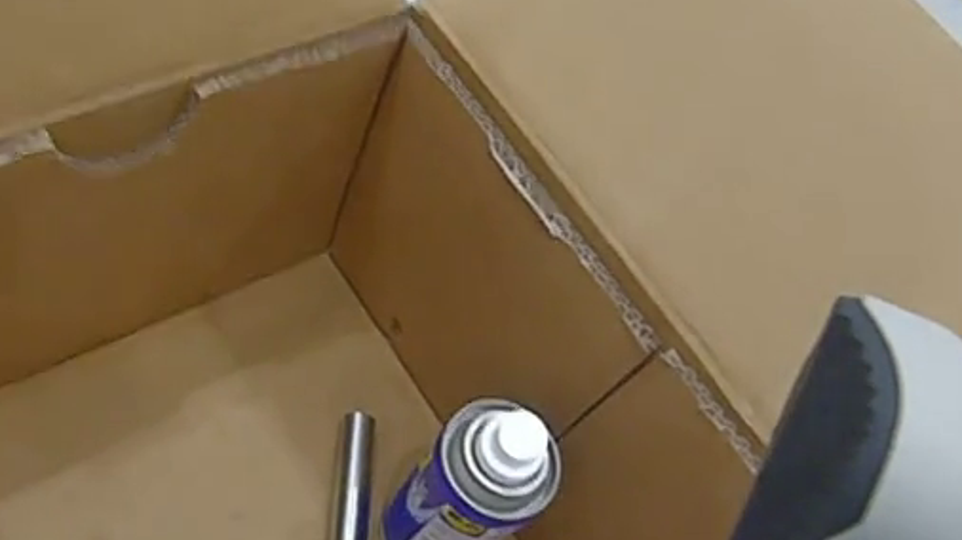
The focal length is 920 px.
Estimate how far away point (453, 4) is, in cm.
32.5
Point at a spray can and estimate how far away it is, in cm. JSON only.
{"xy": [476, 489], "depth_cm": 30.2}
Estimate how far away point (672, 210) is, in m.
0.29
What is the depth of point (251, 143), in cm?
33.8
